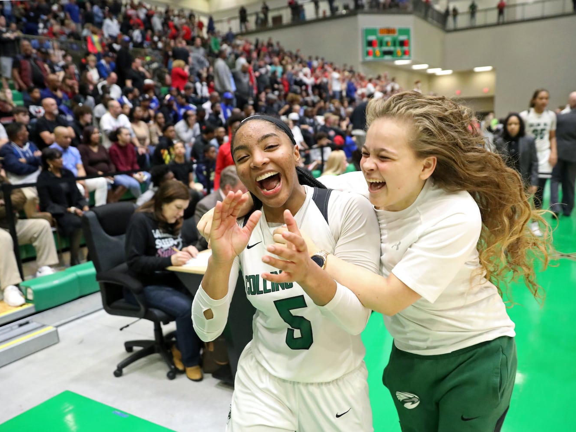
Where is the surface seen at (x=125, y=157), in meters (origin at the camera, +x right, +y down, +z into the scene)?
(-2.32, -0.83, 6.19)

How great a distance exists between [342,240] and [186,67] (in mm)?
10030

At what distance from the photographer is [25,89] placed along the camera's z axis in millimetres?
7447

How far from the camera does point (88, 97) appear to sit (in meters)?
7.45

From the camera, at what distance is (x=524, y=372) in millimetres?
2776

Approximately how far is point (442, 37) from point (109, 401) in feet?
80.5

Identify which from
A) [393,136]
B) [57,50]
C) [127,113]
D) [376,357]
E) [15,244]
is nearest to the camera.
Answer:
[393,136]

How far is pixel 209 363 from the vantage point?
3120 mm

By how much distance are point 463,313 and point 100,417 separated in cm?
227

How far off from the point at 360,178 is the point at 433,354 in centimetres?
69

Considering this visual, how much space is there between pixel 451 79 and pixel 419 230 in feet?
87.1

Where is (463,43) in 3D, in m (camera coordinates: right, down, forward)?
(9.21, -9.02, 22.64)

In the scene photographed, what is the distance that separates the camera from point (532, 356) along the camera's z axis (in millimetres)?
2957

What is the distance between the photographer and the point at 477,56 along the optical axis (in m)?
22.1

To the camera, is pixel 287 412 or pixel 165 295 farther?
pixel 165 295

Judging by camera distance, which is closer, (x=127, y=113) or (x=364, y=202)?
(x=364, y=202)

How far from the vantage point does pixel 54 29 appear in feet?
31.5

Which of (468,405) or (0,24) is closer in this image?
(468,405)

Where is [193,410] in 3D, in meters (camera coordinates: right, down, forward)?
(-0.58, 1.21, 2.69)

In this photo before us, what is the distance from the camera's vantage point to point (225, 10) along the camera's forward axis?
24367mm

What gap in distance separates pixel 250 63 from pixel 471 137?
1270 centimetres

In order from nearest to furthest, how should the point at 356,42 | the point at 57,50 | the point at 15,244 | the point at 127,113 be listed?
1. the point at 15,244
2. the point at 127,113
3. the point at 57,50
4. the point at 356,42

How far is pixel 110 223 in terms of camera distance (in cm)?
339
